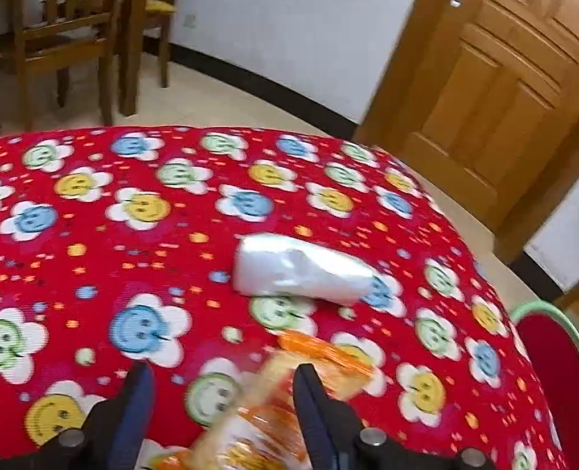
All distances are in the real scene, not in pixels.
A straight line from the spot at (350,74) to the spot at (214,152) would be 145.9 cm long.
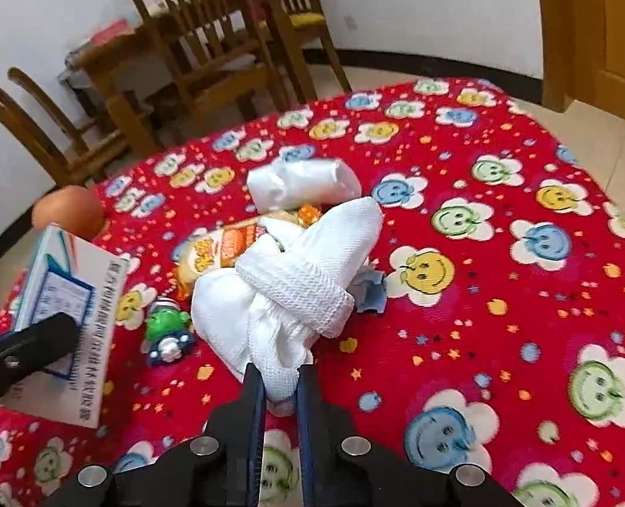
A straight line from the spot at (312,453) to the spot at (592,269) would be 16.9 cm long.
